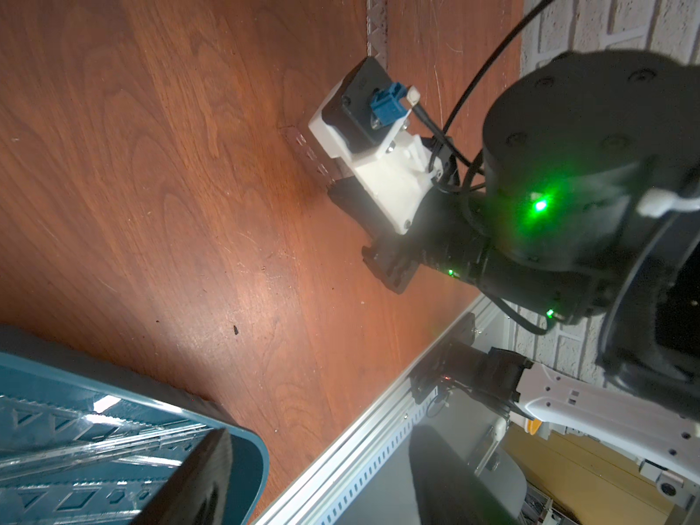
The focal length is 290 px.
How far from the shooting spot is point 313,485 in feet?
1.25

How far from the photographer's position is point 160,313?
0.711 ft

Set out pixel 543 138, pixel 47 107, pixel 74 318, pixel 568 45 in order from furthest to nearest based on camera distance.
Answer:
pixel 568 45 > pixel 74 318 > pixel 47 107 > pixel 543 138

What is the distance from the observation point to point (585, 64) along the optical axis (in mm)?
135

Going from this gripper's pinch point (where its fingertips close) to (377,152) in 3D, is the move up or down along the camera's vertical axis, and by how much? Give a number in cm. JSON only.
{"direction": "up", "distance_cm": 11.7}

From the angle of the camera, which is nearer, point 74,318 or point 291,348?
point 74,318

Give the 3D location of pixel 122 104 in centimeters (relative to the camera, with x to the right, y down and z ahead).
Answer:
(-14.7, -9.5, 17.9)

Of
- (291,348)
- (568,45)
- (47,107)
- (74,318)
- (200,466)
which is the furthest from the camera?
(568,45)

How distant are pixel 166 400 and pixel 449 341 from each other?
1.547 ft

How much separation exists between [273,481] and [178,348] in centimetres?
20.8

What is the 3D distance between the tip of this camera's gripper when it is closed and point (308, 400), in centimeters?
27.6

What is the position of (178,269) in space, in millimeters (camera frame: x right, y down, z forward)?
(-136, 5, 220)

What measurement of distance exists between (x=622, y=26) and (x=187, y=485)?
2.267 ft

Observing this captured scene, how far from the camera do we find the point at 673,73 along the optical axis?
120mm

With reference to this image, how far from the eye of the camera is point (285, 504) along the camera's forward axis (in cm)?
35.4

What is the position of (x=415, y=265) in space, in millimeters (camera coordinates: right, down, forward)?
(54, 3, 254)

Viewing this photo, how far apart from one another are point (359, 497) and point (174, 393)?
37.9 centimetres

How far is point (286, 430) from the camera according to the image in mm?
332

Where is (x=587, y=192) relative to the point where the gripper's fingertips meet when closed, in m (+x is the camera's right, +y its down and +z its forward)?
(0.104, -0.079, 0.035)

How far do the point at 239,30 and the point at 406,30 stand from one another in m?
0.20

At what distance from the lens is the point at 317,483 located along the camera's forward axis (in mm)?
385

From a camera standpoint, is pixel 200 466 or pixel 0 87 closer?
pixel 200 466

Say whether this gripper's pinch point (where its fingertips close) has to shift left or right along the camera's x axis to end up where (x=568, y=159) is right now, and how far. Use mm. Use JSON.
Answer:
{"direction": "right", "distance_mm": 96}

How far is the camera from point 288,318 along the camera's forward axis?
0.994 feet

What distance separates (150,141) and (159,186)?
0.093 feet

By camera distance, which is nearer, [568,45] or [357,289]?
[357,289]

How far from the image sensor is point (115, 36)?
0.17 metres
